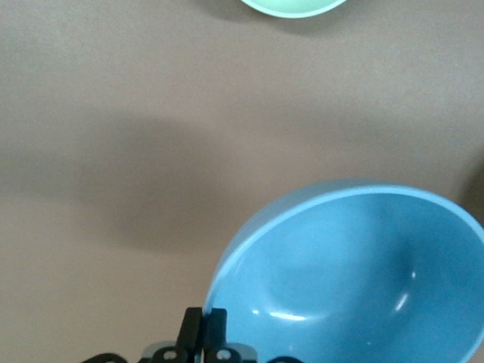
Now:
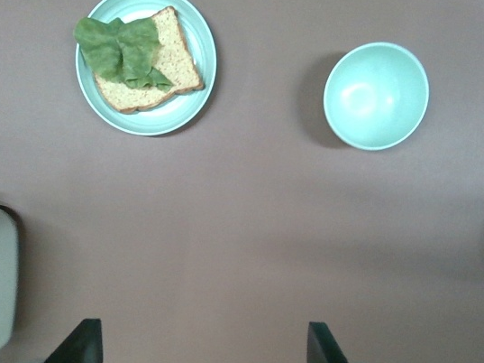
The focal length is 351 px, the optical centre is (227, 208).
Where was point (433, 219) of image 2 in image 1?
[380, 154]
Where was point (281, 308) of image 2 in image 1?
[152, 273]
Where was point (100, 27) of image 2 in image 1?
out of view
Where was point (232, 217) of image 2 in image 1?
[63, 134]
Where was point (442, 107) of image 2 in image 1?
out of view
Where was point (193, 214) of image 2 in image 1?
out of view
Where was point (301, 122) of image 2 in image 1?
out of view
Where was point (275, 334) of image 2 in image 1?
[144, 307]
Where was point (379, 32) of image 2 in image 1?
out of view
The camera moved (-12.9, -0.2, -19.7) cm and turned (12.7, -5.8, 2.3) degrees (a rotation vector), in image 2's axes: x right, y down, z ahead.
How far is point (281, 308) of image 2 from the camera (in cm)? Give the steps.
Match in image 1: (152, 273)
Lens distortion: small
With the camera's turn undone = (152, 273) rotated by (-12.7, 5.8, -2.3) degrees = (189, 359)
Shift in x = 189 - 281 = -92 px
Pixels from centre = 189 - 227 = -38 px
Depth = (focal length × move right - pixels from centre × move ahead) / shift = (351 × (-12.9) - (-38) × (-19.7)) / (-92) = (-4527.9 - 748.6) / (-92) = -5276.5 / (-92) = 57.4 cm
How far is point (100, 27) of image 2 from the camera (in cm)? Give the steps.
Match in image 1: out of view, so can't triangulate
Depth by eye ≈ 47.4 cm
